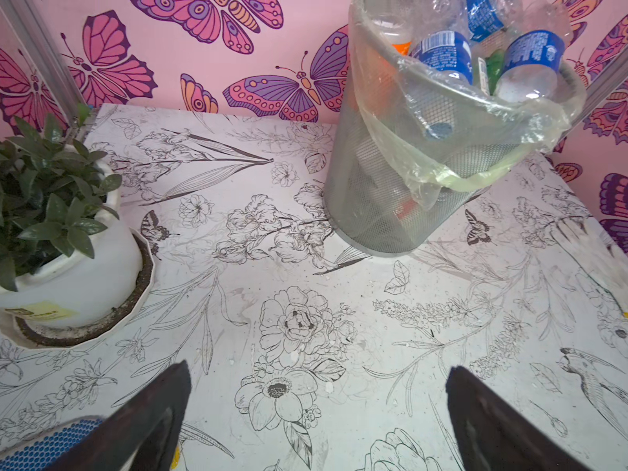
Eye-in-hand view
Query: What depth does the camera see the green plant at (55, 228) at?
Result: 8.4 in
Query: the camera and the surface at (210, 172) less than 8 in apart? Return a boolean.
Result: false
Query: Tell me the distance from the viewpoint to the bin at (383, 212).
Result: 14.8 in
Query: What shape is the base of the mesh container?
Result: The base of the mesh container is round.
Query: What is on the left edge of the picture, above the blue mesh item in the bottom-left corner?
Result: A potted green plant
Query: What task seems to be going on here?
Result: It looks like a gripper is tidying up by putting empty plastic bottles in the trash, though it isn't holding anything visible right now.
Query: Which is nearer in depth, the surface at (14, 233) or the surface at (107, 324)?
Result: the surface at (14, 233)
